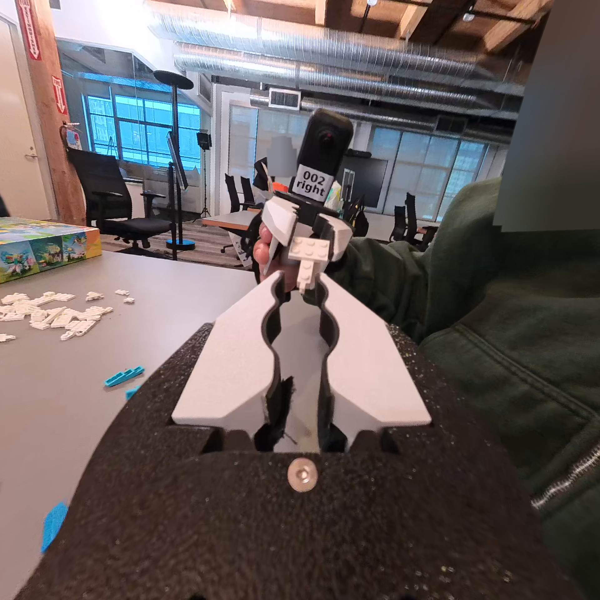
Measured from the camera, the farther of the grey table seen at (130, 324) and the plate seen at (308, 248) is the grey table.
The grey table seen at (130, 324) and the lego box seen at (42, 247) are 289 millimeters apart.
Between the spot at (291, 67) and the lego box seen at (42, 247), the one lying at greater depth is the spot at (291, 67).
The distance from the spot at (101, 25) to the plate seen at (308, 248) is 5496 millimeters.
Of the spot at (412, 463) and the spot at (2, 587), the one in front from the camera's view is the spot at (412, 463).
From the camera's viewpoint, the farther of the spot at (101, 25) and the spot at (470, 407) is the spot at (101, 25).
The range from the camera to the spot at (69, 359) is 263 millimeters.
